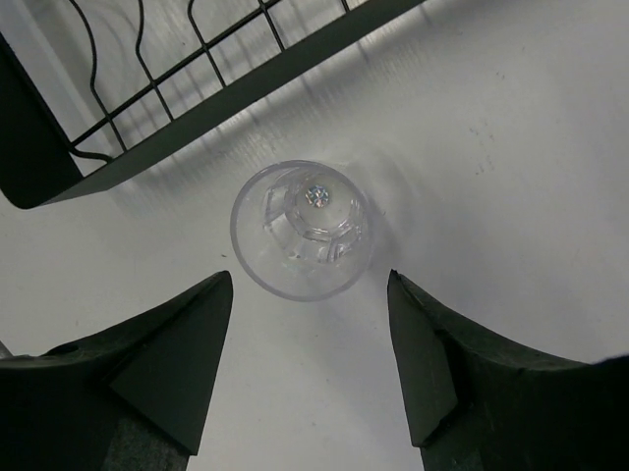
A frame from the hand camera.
how far from the dish rack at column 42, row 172 are the gripper tips right now
[A] 34.1 centimetres
[B] 7.2 centimetres
[C] 15.7 centimetres
[D] 3.3 centimetres
[C]
